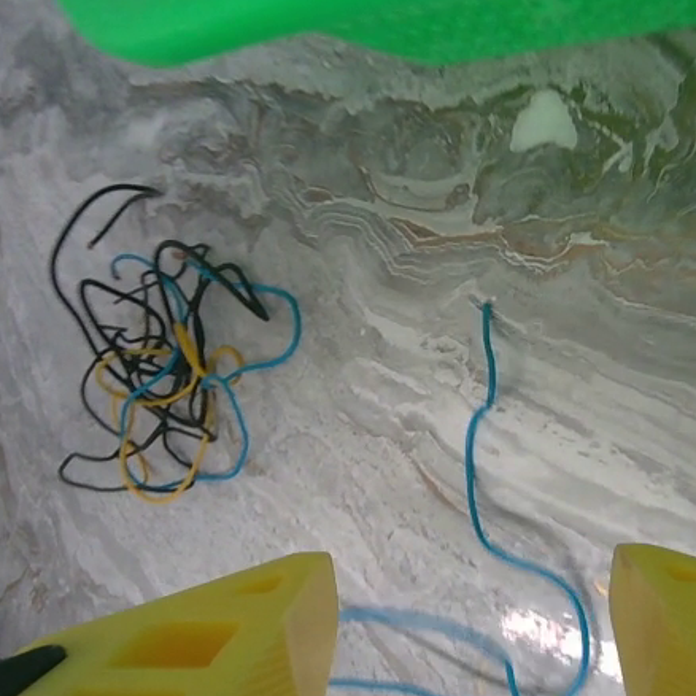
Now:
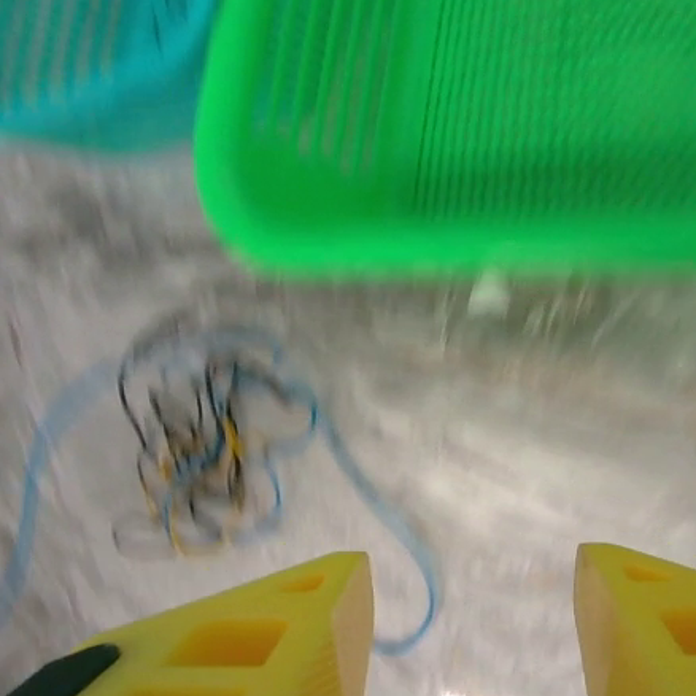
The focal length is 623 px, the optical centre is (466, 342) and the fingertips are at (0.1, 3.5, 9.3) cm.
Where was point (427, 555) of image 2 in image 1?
[447, 526]
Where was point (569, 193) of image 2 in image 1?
out of view
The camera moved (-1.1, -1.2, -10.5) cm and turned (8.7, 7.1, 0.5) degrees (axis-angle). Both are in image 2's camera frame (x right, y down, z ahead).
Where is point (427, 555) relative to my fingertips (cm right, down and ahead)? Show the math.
In image 1: (447, 526)
Lens distortion: small
With the camera's turn undone = (447, 526) rotated by (-8.7, -7.1, -0.5) degrees = (368, 638)
Disparity in y = 638 - 555 = 83 px
Pixels from centre = 638 - 342 = 296 px
Depth = (focal length * move down - pixels from centre * move ahead) / disparity = (623 * (-1.2) - 296 * (-10.5)) / 83 = (-747.6 - (-3108)) / 83 = 2360.4 / 83 = 28.4 cm
Right of the camera = (x - centre x) * depth / focal length = (427 - 466) * 28.4 / 623 = -1.8 cm
Down from the camera = (y - centre y) * depth / focal length = (555 - 342) * 28.4 / 623 = 9.7 cm
From the fingertips = (right, down, depth) - fingertips = (-1.8, 9.7, 28.4) - (0.1, 3.5, 9.3) = (-1.9, 6.2, 19.1) cm
Is that point where the fingertips would close? no
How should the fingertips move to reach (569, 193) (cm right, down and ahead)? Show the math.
In image 1: out of view, so can't triangulate
Depth ≈ 27.7 cm
Right of the camera = (x - centre x) * depth / focal length = (569 - 466) * 27.7 / 623 = 4.6 cm
Down from the camera = (y - centre y) * depth / focal length = (193 - 342) * 27.7 / 623 = -6.6 cm
From the fingertips = (right, down, depth) - fingertips = (4.6, -6.6, 27.7) - (0.1, 3.5, 9.3) = (4.5, -10.1, 18.4) cm
Is that point where the fingertips would close? no
